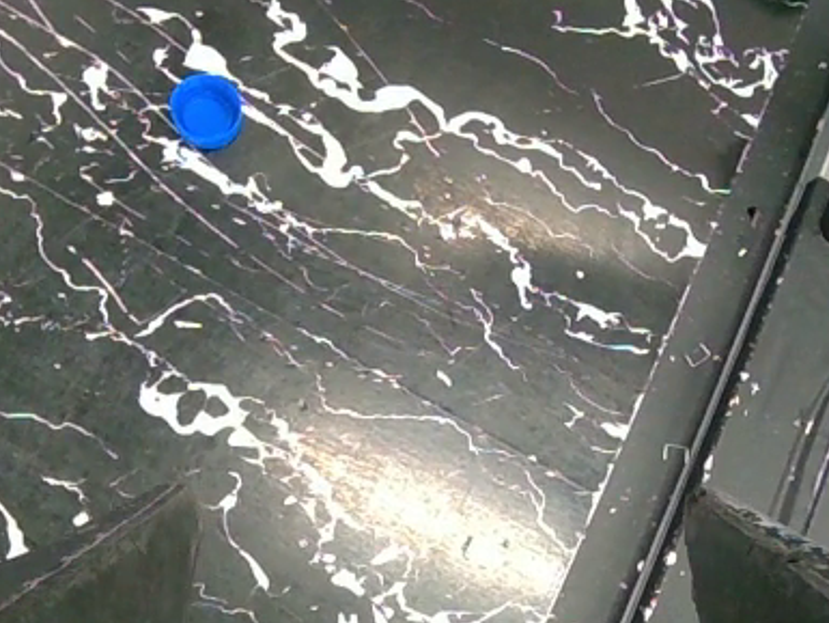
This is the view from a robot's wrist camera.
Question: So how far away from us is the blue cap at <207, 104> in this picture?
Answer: 37.5 centimetres

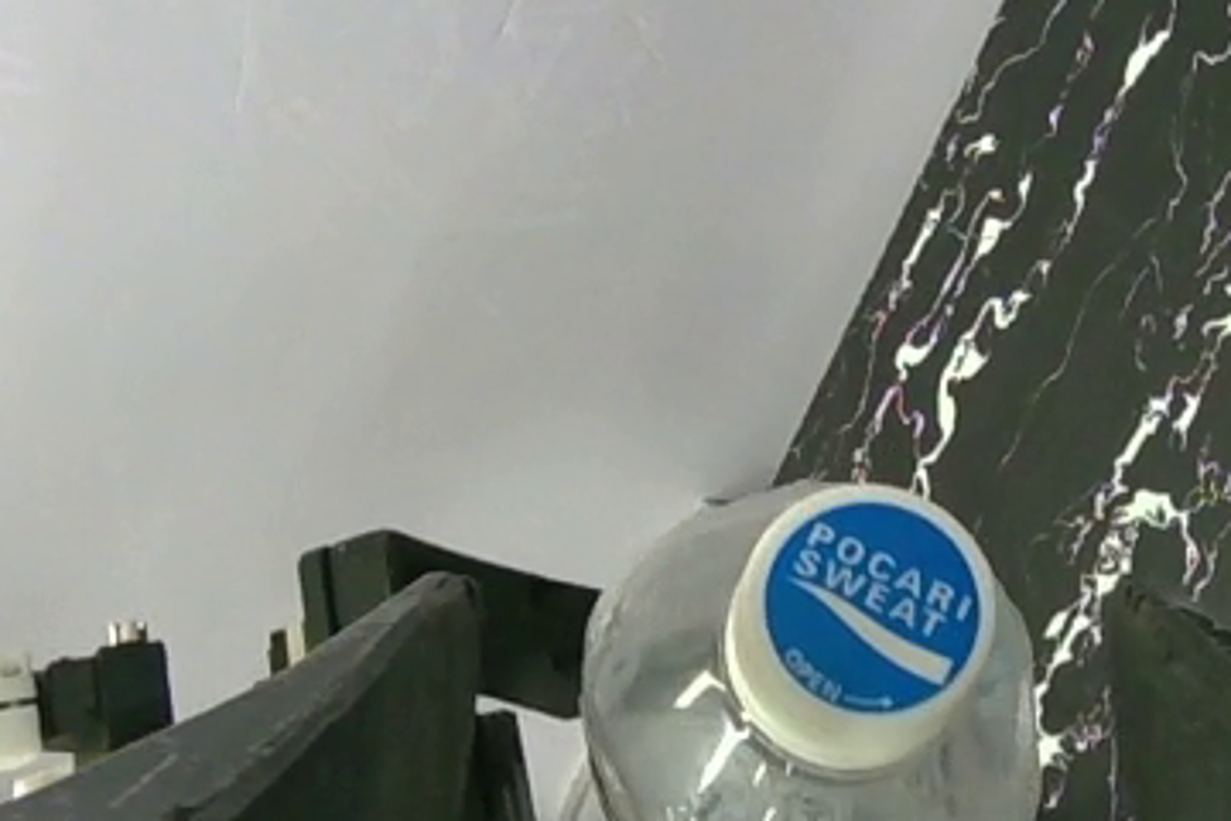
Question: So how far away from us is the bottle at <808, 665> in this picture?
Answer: 14.9 centimetres

